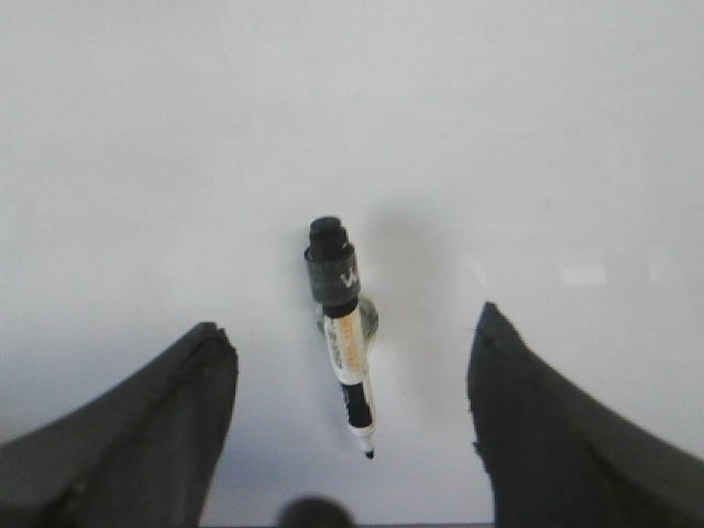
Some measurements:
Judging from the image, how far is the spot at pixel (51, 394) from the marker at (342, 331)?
About 7.0 in, straight-line.
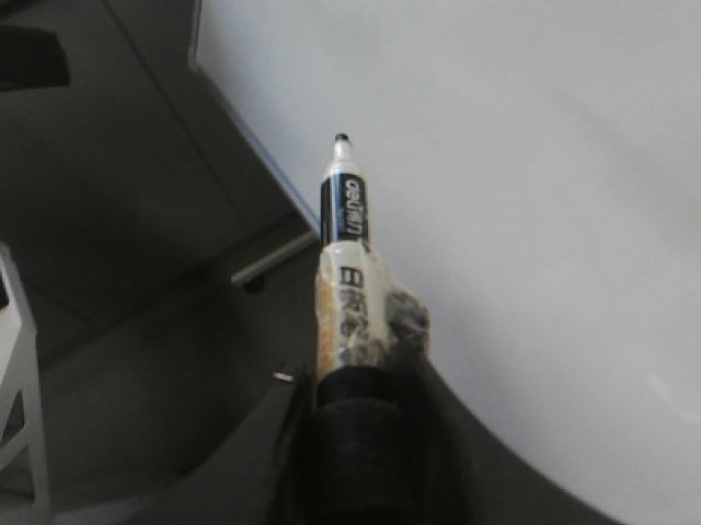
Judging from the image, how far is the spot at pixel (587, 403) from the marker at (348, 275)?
About 11.0 in, straight-line.
